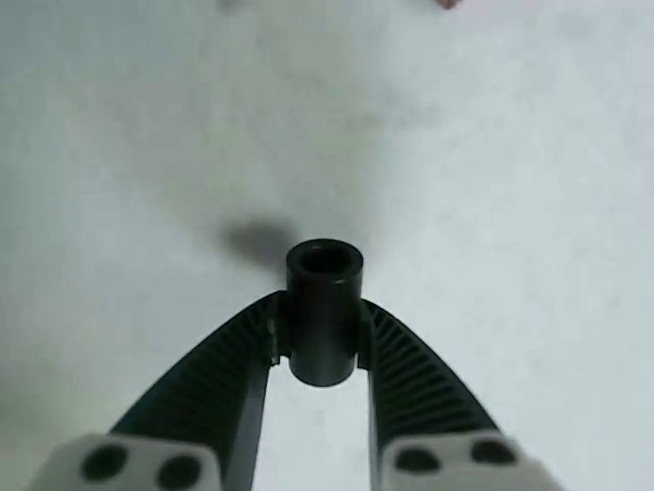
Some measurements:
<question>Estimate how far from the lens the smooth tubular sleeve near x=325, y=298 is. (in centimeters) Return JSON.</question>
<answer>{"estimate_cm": 11.5}</answer>
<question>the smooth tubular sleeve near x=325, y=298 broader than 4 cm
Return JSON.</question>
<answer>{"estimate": false}</answer>
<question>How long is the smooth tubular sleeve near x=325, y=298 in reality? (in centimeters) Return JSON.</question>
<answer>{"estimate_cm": 4.2}</answer>
